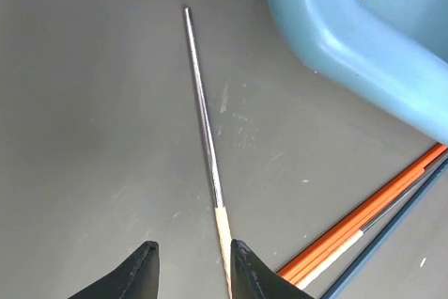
Is the gripper lined up with the beige handle at pixel (224, 233) to within 2.6 centimeters? Yes or no?
=> No.
How far is the beige handle at pixel (224, 233) beyond where the jaws currently end, along the gripper axis? Tell me briefly.
=> I'd say 4.8 centimeters.
